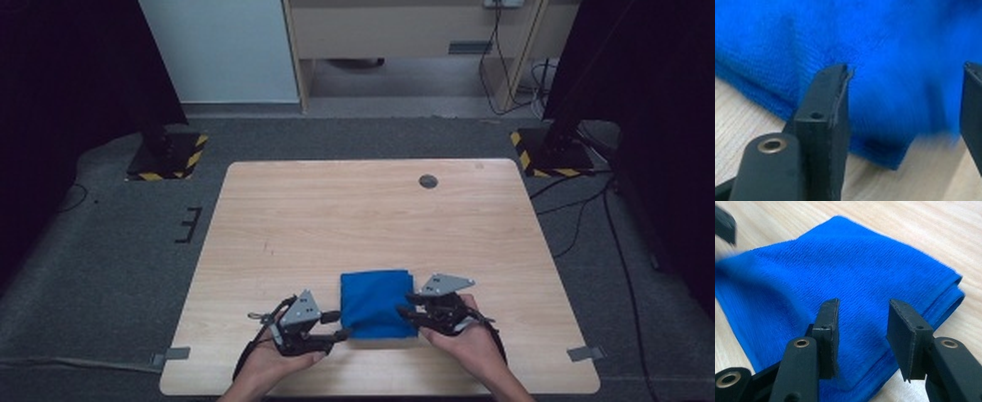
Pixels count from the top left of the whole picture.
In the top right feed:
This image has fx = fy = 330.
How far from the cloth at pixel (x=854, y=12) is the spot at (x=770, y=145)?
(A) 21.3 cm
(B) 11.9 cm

B

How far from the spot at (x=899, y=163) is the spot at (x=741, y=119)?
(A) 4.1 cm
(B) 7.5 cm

B

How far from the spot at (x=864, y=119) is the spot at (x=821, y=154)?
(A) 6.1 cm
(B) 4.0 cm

A

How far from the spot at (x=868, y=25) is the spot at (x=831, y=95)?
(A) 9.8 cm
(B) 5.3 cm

A

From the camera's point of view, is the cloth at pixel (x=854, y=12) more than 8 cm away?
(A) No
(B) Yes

B

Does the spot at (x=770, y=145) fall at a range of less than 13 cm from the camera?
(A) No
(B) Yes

B

